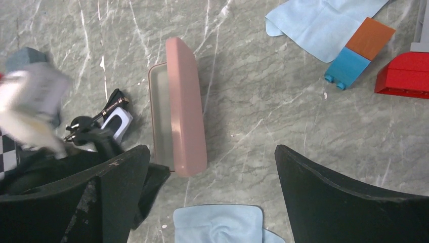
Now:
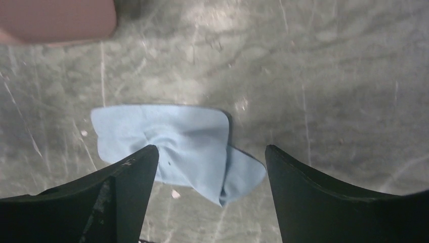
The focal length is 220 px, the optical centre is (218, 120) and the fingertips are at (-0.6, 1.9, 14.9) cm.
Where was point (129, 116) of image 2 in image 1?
[201, 212]
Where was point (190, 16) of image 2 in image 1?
[240, 160]
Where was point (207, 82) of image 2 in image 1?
[249, 191]
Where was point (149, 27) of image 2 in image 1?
[219, 164]
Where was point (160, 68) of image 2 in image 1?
[223, 184]
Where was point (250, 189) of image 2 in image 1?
out of view
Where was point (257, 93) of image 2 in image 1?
[276, 196]
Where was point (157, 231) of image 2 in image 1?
out of view
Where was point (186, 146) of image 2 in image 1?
[236, 230]
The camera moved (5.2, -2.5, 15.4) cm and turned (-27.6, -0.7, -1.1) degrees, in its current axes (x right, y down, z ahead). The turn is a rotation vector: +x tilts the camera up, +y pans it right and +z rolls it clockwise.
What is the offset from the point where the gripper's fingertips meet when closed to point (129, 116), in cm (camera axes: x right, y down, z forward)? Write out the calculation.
In image 1: (201, 212)
Lens distortion: small
Corrected for the turn = (201, 212) rotated by (27.6, 0.7, 1.1) degrees = (204, 101)
Shift in x = 204 − 129 = 75 px
Pixels from centre = 204 − 218 = -14 px
Depth = (focal length × move right − pixels from centre × move ahead) / shift = (220 × 5.2 − (-14) × 15.4) / 75 = (1144 − (-215.6)) / 75 = 1359.6 / 75 = 18.1 cm
Right of the camera = (x − centre x) × depth / focal length = (129 − 218) × 18.1 / 220 = -7.3 cm
Down from the camera = (y − centre y) × depth / focal length = (116 − 120) × 18.1 / 220 = -0.3 cm
Offset = (right, down, depth) − fingertips = (-7.3, -0.3, 18.1) − (-0.6, 1.9, 14.9) = (-6.7, -2.2, 3.2) cm
Between the fingers? no
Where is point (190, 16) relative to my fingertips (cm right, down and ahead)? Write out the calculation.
In image 1: (240, 160)
Lens distortion: small
Corrected for the turn = (240, 160) rotated by (27.6, 0.7, 1.1) degrees = (244, 52)
Shift in x = 244 − 190 = 54 px
Pixels from centre = 244 − 218 = 26 px
Depth = (focal length × move right − pixels from centre × move ahead) / shift = (220 × 5.2 − 26 × 15.4) / 54 = (1144 − 400.4) / 54 = 743.6 / 54 = 13.8 cm
Right of the camera = (x − centre x) × depth / focal length = (190 − 218) × 13.8 / 220 = -1.8 cm
Down from the camera = (y − centre y) × depth / focal length = (16 − 120) × 13.8 / 220 = -6.5 cm
Offset = (right, down, depth) − fingertips = (-1.8, -6.5, 13.8) − (-0.6, 1.9, 14.9) = (-1.2, -8.4, -1.1) cm
Between the fingers? no
